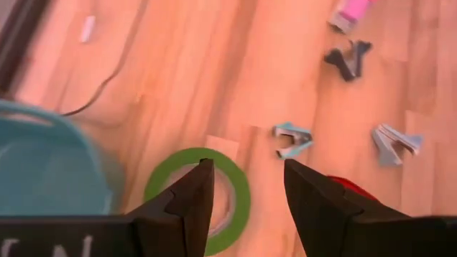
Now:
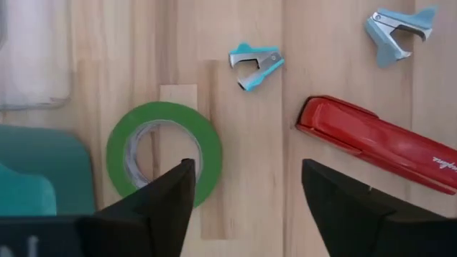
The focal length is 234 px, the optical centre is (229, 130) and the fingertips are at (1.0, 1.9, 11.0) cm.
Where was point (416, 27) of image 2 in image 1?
[409, 145]
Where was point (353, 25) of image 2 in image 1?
[363, 131]
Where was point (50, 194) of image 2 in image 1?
[103, 199]
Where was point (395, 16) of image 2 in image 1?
[395, 132]
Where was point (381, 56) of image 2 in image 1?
[383, 159]
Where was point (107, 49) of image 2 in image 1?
[170, 93]
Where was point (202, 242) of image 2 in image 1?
out of view
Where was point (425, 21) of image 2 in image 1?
[415, 143]
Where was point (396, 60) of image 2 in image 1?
[394, 165]
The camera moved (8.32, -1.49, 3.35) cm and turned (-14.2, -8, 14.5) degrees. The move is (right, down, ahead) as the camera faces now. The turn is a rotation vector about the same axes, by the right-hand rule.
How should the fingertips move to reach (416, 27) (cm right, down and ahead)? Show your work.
Same point in image 1: (409, 145)
Lens distortion: small
Without the rotation = (409, 145) rotated by (14.2, 8, -14.5) degrees = (467, 26)
Parallax in x = 467 - 416 = 51 px
Pixels from centre = 467 - 229 = 238 px
Depth = (focal length * move right - pixels from centre * move ahead) / parallax = (234 * 8.32 - 238 * 3.35) / 51 = (1946.88 - 797.3) / 51 = 1149.58 / 51 = 22.5 cm
Right of the camera ~ 18.2 cm
Down from the camera ~ -10.1 cm
Offset = (right, down, depth) - fingertips = (18.2, -10.1, 22.5) - (1.0, 1.9, 11.0) = (17.2, -12.0, 11.5) cm
Between the fingers? no
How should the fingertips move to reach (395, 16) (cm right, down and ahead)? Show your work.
Same point in image 1: (395, 132)
Lens distortion: small
Without the rotation = (395, 132) rotated by (14.2, 8, -14.5) degrees = (448, 15)
Parallax in x = 448 - 395 = 53 px
Pixels from centre = 448 - 229 = 219 px
Depth = (focal length * move right - pixels from centre * move ahead) / parallax = (234 * 8.32 - 219 * 3.35) / 53 = (1946.88 - 733.65) / 53 = 1213.23 / 53 = 22.9 cm
Right of the camera ~ 16.5 cm
Down from the camera ~ -11.4 cm
Offset = (right, down, depth) - fingertips = (16.5, -11.4, 22.9) - (1.0, 1.9, 11.0) = (15.5, -13.3, 11.9) cm
Between the fingers? no
